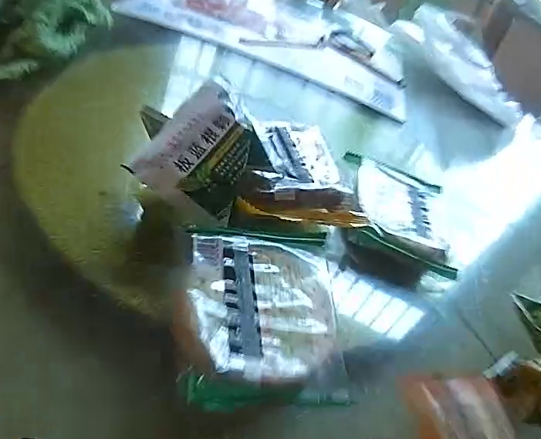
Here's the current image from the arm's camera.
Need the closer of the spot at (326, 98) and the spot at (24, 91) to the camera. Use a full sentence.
In this photo, of the spot at (326, 98) and the spot at (24, 91), the one closer to the camera is the spot at (24, 91).
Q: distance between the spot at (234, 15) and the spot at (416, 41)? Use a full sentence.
The straight-line distance between the spot at (234, 15) and the spot at (416, 41) is 24.1 centimeters.
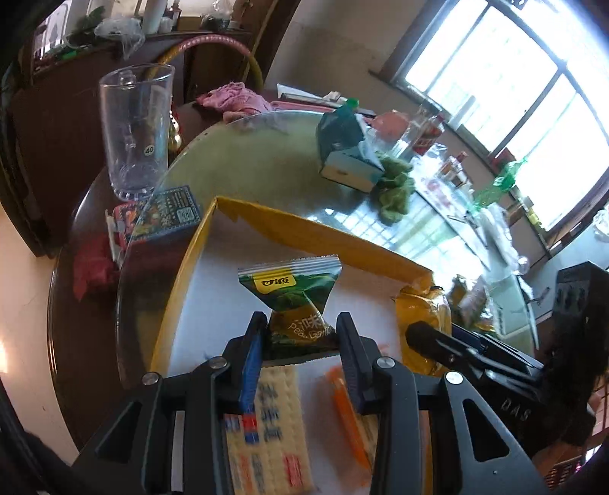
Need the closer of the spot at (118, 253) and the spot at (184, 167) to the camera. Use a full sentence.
In this photo, of the spot at (118, 253) and the spot at (184, 167), the one closer to the camera is the spot at (118, 253).
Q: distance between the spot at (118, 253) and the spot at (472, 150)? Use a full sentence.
The straight-line distance between the spot at (118, 253) and the spot at (472, 150) is 163.5 centimeters.
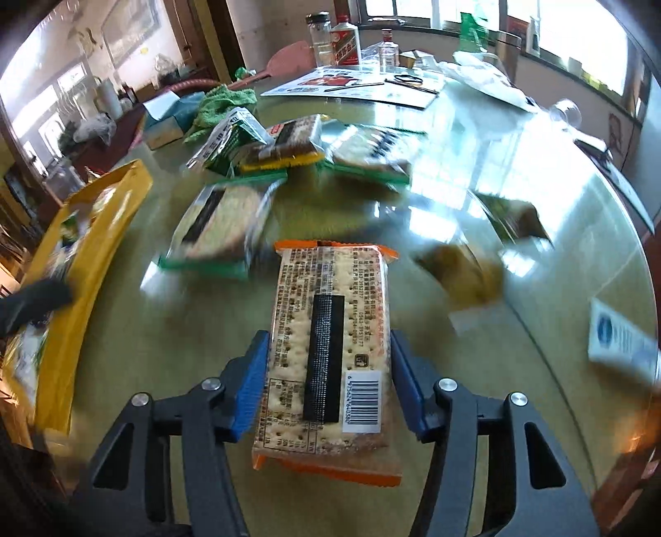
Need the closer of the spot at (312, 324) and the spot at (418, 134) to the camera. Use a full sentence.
In this photo, of the spot at (312, 324) and the spot at (418, 134), the one closer to the camera is the spot at (312, 324).
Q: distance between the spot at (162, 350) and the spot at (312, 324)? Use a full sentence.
The straight-line distance between the spot at (162, 350) and the spot at (312, 324) is 13.4 centimeters.
